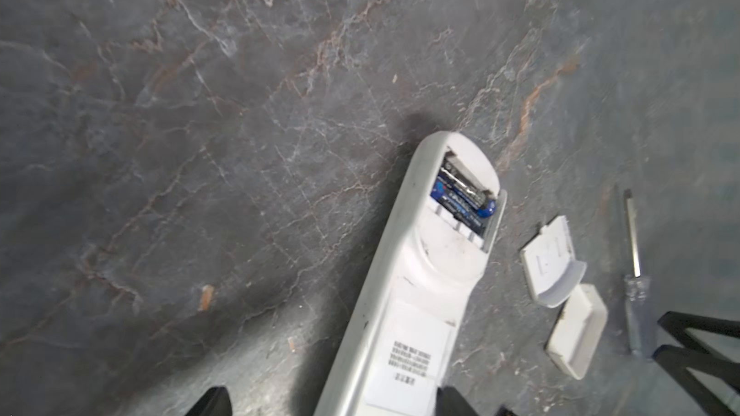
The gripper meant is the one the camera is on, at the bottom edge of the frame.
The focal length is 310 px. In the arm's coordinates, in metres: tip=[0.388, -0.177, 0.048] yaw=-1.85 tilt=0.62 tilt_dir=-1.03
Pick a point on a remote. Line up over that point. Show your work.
Remote: at (398, 346)
Where the gripper would land: (286, 361)
Error right in the image ≈ 0.044 m
Error up in the image ≈ 0.004 m
Image right, in the arm's axes = (cos(yaw), sin(yaw)) = (cos(-1.85), sin(-1.85)) = (-0.276, -0.961)
Image up, in the arm's axes = (-sin(yaw), cos(yaw)) = (0.961, -0.276)
Move = error right * image right + error up * image up = 0.044 * (-0.276, -0.961) + 0.004 * (0.961, -0.276) = (-0.008, -0.043) m
New position = tip + move = (0.388, -0.177) + (-0.008, -0.043) = (0.380, -0.220) m
Length of the move = sqrt((-0.008)^2 + (-0.043)^2) = 0.044 m
Lined up to begin with (within 0.02 m)? 0.044 >= 0.02, so no
